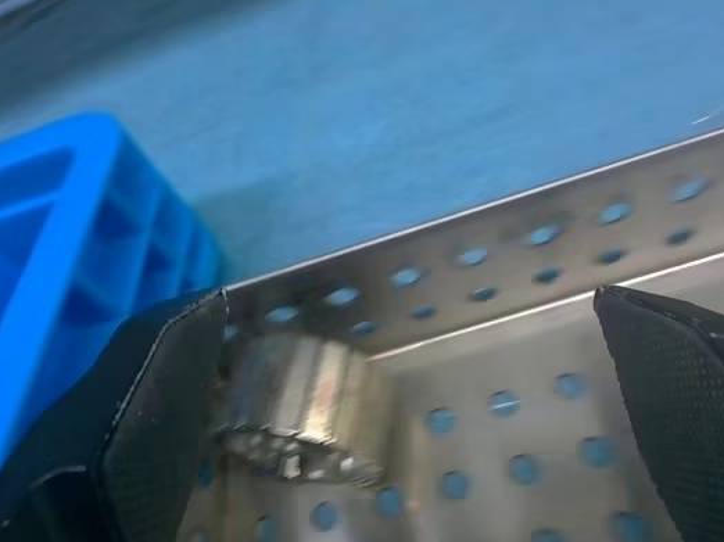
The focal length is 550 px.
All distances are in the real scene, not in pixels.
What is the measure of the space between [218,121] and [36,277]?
0.511ft

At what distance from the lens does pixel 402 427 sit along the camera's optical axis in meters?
0.13

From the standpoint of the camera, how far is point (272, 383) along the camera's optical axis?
124 mm

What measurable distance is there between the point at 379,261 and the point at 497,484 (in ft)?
0.18

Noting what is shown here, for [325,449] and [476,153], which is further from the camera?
[476,153]

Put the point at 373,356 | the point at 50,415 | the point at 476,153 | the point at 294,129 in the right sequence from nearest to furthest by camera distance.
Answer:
the point at 50,415
the point at 373,356
the point at 476,153
the point at 294,129

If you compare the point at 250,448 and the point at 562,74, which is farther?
the point at 562,74

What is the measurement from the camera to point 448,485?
0.398 feet

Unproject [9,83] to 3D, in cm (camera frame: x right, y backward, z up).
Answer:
(-24.1, -36.2, 12.8)

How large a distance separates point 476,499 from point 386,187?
10.3 centimetres

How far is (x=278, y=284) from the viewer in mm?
118

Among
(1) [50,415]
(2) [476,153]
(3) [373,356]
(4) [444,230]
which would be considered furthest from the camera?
(2) [476,153]

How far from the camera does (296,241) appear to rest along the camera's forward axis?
0.18 meters

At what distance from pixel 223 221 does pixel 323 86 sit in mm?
80

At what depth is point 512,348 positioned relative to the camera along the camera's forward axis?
136 mm

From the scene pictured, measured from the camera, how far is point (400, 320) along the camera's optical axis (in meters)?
0.14

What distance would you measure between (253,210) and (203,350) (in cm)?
11.8

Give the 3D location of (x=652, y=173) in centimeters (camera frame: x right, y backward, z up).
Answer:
(6.0, -11.3, 2.0)

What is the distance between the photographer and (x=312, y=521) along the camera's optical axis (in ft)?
0.41

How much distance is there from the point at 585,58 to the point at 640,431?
14.8 centimetres

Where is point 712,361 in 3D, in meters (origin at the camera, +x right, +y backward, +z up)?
(0.045, -0.071, -0.012)

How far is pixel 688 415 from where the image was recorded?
0.07 metres

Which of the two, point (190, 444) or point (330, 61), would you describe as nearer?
point (190, 444)
